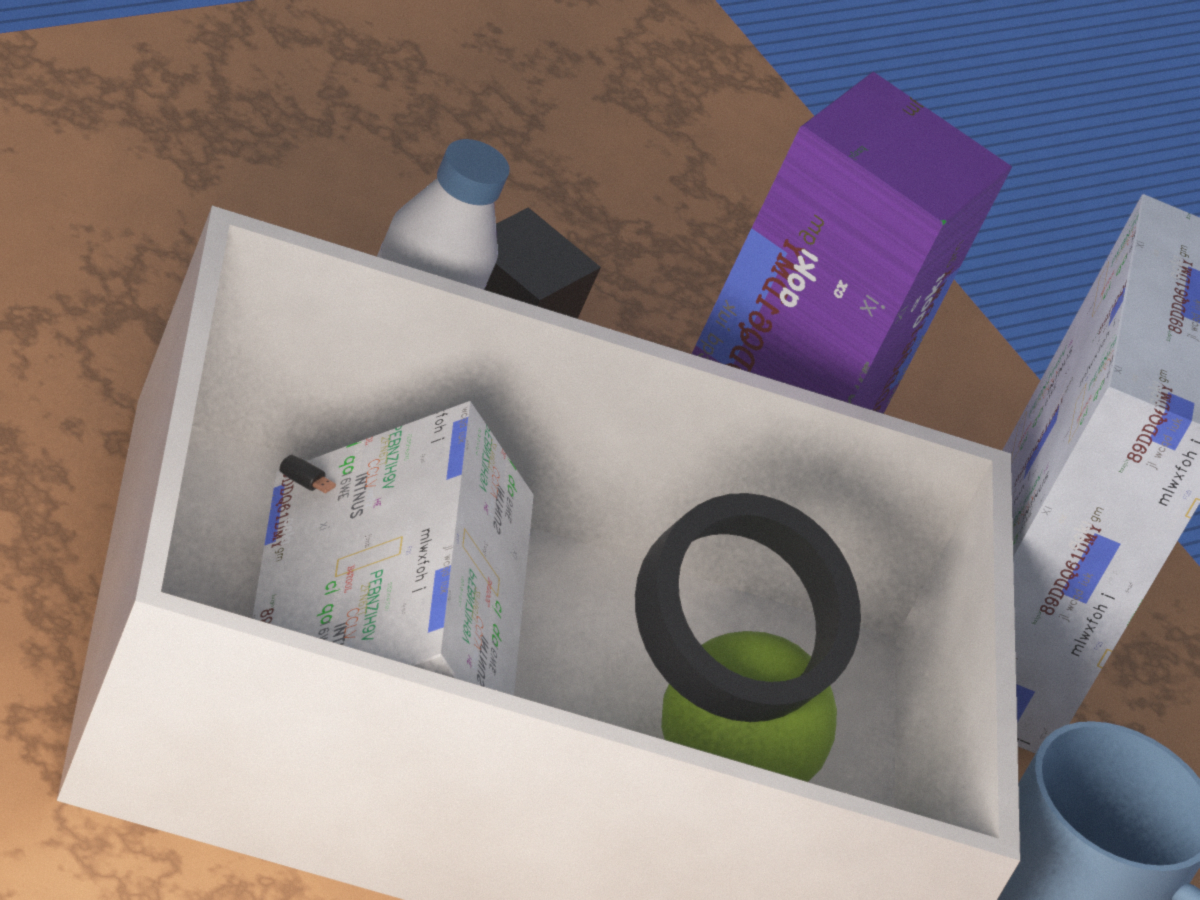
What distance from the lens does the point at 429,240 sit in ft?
6.81

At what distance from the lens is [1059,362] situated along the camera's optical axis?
2174 mm

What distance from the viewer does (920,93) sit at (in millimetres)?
4170

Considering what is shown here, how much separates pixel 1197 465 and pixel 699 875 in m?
0.30

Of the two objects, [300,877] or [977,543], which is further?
[977,543]

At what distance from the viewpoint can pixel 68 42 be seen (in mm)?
2289

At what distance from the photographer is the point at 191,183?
224.2 centimetres

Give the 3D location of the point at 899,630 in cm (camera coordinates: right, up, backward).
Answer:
(14.0, -8.4, -216.7)

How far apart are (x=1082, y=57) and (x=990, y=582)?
2321 millimetres

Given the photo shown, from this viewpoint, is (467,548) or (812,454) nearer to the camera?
(467,548)

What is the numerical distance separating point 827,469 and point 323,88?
0.38 m

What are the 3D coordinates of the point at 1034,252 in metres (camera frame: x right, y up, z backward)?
(0.380, 0.173, -4.050)

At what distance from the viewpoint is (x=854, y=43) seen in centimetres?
419.2

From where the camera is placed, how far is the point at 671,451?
6.903ft

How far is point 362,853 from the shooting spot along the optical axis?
1.93 m

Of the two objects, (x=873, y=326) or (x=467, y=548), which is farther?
(x=873, y=326)

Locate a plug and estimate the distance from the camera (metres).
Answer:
(305, 474), 2.008 metres

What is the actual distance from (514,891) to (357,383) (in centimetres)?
27.3
